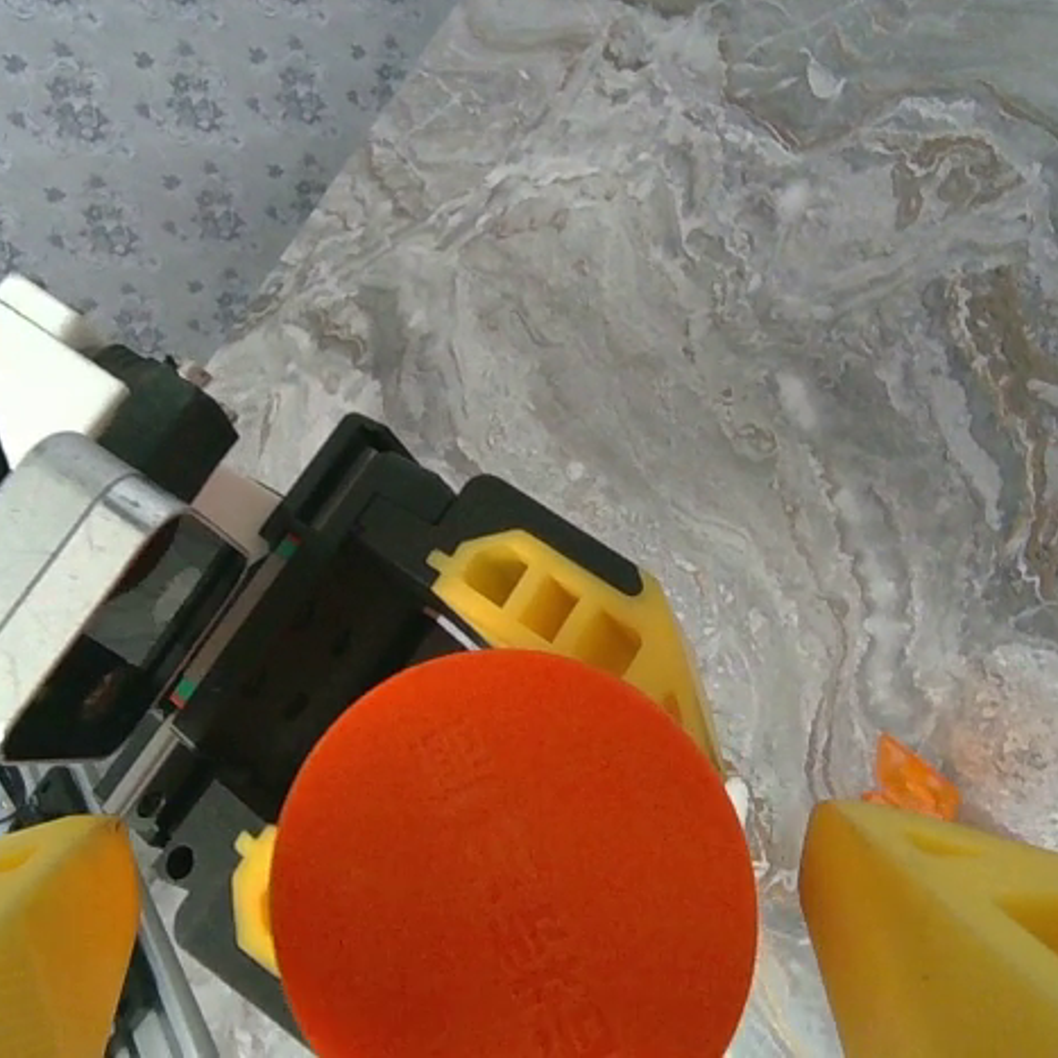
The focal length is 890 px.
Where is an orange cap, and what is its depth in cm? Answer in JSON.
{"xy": [513, 871], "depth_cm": 8.4}
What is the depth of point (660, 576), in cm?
41.3
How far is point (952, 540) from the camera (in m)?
0.344
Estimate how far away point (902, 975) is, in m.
0.074
